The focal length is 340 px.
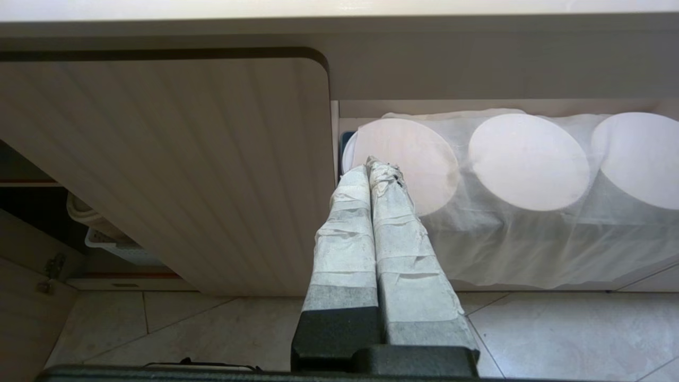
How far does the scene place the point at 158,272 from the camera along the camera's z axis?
3.201ft

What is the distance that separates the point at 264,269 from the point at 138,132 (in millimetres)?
486

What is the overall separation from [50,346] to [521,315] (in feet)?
4.30

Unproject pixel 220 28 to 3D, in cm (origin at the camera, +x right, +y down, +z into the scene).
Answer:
(-9.2, -12.8, 26.2)

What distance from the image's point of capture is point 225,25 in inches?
10.22

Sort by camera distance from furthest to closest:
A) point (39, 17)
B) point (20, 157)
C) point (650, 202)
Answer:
point (20, 157), point (650, 202), point (39, 17)

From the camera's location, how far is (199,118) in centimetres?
34.4

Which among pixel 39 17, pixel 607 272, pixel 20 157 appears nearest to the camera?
pixel 39 17

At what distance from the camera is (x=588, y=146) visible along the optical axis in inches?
26.81

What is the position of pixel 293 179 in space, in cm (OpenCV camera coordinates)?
(-6.0, -1.7, 44.0)

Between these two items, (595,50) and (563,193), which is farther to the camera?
(563,193)

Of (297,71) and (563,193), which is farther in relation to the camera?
(563,193)

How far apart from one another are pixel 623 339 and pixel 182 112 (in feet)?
3.96

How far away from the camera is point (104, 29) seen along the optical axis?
26.3 cm

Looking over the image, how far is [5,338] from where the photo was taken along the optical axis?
2.597ft

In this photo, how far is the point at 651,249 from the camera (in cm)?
69.1

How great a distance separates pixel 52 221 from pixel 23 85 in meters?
0.80

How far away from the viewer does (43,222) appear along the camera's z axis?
34.70 inches

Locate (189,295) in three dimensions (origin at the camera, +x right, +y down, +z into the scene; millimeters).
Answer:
(-456, 315, 1025)

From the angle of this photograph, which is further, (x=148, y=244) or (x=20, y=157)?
(x=20, y=157)

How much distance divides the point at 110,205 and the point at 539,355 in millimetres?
1054

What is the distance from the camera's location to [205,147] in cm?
38.4

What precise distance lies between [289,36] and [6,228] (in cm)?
92.6
